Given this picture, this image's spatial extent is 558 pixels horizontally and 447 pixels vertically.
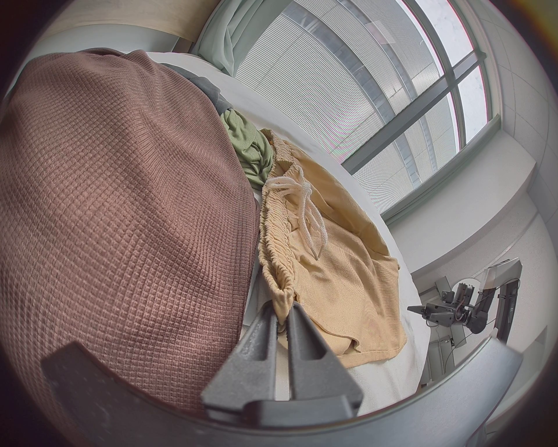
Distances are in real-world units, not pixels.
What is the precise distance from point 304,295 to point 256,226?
70mm

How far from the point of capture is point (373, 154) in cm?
118.6

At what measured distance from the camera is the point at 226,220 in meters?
0.101

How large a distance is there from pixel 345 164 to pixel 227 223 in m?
1.545

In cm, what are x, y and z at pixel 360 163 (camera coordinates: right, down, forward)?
(77.5, -57.9, 126.2)

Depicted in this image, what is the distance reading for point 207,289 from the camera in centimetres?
6.6

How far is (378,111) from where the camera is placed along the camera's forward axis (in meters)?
0.949

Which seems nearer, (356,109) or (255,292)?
(255,292)

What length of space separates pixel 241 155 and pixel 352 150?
1.447m

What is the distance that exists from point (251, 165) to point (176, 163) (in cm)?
11.0

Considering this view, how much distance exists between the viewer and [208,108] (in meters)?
0.130

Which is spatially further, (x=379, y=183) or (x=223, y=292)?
(x=379, y=183)

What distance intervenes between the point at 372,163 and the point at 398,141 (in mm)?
352

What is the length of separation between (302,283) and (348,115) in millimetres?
1372

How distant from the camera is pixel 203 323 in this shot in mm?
57

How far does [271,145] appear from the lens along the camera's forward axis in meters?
0.214

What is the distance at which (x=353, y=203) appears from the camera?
23.9 cm

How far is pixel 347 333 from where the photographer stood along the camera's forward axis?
115 mm

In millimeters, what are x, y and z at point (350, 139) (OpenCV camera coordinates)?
(640, -757, 1156)

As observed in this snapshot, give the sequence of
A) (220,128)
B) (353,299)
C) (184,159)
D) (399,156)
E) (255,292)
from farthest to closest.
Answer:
(399,156) > (353,299) > (220,128) > (255,292) > (184,159)

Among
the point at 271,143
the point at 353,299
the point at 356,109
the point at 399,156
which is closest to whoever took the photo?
the point at 353,299

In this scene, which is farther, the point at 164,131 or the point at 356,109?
the point at 356,109

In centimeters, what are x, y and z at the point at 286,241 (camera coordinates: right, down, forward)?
(0.6, 1.4, 11.8)
